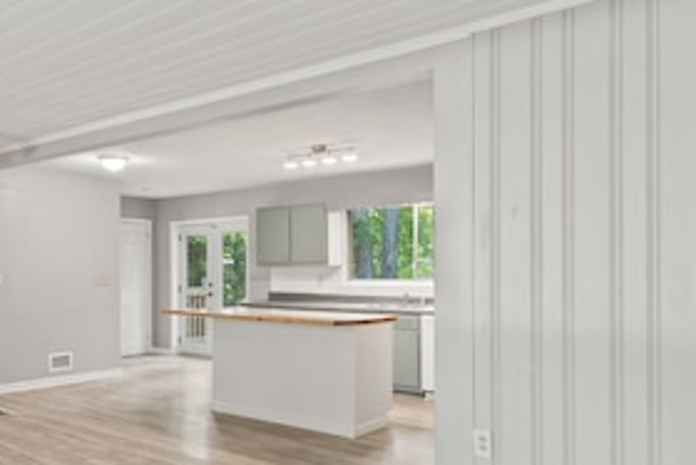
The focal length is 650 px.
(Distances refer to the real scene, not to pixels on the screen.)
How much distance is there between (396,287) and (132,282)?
14.2ft

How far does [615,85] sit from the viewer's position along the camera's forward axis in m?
2.96

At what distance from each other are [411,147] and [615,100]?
3605mm

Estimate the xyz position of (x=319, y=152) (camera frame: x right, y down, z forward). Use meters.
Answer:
(-0.33, -0.75, 6.39)

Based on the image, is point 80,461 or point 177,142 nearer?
point 80,461

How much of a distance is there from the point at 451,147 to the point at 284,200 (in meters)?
5.58

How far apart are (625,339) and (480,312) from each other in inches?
24.6

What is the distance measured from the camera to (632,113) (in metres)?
2.92

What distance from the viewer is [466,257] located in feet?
10.8

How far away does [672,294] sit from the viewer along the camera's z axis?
280 cm

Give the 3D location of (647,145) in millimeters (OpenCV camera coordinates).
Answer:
(1192, -340, 2888)

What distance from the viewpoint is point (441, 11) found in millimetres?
3097

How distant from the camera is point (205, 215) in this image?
9.52 meters

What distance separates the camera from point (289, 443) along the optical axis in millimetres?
4893

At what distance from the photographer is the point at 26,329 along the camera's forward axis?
6810mm

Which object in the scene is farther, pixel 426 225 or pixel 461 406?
pixel 426 225

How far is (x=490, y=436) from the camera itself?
10.3 feet

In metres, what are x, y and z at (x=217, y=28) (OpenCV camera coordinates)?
(-0.65, -0.97, 3.15)

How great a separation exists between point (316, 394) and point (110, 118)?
2.79 metres

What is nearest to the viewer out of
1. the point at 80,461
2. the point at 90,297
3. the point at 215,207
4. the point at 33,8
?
the point at 33,8

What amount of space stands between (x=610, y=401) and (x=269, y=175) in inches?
229

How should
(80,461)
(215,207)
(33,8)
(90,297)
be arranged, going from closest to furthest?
(33,8), (80,461), (90,297), (215,207)
